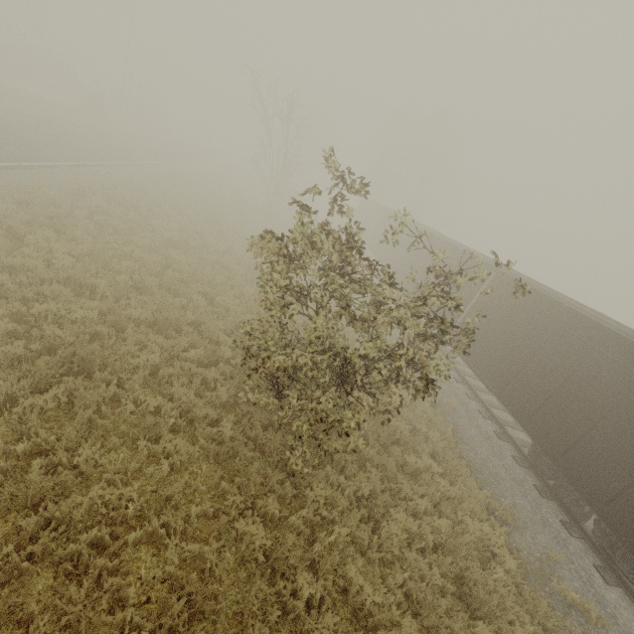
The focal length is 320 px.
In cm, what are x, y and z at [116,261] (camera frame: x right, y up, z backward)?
(-648, 179, -1030)

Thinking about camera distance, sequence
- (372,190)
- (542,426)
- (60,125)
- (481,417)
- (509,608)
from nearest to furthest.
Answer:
(509,608) < (542,426) < (481,417) < (60,125) < (372,190)

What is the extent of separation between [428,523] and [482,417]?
19.9 feet

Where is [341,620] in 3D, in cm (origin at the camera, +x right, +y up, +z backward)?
(38, -474, -497)

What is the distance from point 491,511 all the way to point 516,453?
311 cm

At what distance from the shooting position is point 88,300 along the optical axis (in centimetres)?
814

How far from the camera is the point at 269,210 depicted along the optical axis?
28.0 meters

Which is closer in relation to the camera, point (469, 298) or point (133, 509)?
point (133, 509)

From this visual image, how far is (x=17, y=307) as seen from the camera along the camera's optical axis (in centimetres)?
697

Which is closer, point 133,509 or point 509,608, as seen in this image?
point 133,509

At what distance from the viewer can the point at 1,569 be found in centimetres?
369

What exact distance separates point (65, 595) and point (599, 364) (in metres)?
11.6

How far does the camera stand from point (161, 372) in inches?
286

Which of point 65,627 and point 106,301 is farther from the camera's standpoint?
point 106,301

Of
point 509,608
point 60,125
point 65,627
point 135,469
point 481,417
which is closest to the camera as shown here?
point 65,627

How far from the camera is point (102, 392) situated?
6.26 metres

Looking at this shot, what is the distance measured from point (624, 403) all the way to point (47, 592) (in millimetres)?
11415

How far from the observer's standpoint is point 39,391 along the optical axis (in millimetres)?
5959

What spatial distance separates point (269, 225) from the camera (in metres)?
25.2

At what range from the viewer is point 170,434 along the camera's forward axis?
5.95m

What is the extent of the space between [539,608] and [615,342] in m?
6.45

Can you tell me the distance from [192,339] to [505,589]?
8.70m

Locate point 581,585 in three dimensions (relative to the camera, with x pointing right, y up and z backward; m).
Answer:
(5.88, -5.96, -7.07)
